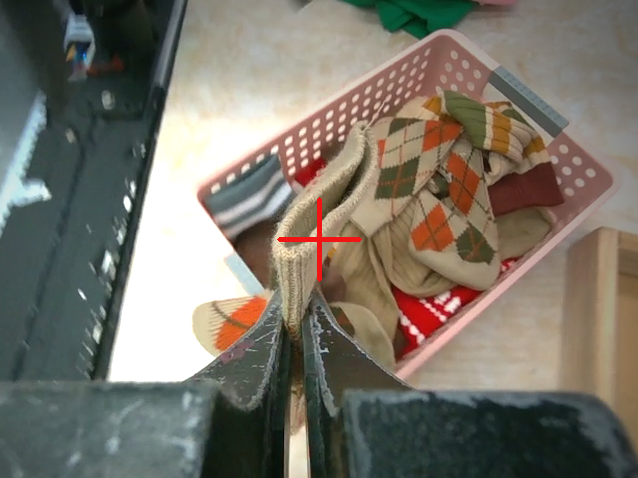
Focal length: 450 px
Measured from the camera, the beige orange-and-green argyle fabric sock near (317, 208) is 116 mm away.
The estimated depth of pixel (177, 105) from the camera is 479 mm.
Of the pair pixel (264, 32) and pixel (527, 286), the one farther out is pixel (264, 32).
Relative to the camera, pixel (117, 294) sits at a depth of 400 mm.
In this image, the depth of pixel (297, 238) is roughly 108 mm.
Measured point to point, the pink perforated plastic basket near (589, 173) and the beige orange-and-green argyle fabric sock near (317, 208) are 350 mm apart.
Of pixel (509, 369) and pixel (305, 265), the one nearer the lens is pixel (305, 265).
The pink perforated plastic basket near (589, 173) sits 377 mm from the camera.
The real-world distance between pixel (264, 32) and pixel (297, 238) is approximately 481 mm.
